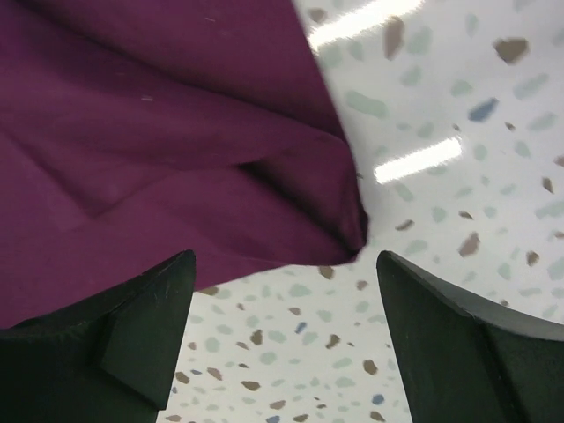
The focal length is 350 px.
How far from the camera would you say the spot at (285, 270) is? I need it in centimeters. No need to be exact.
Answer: 30cm
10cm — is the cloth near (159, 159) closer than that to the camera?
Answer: no
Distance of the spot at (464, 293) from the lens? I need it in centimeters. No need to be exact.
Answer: 10cm
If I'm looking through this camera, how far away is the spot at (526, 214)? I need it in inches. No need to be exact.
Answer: 10in
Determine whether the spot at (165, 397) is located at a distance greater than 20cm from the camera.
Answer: no
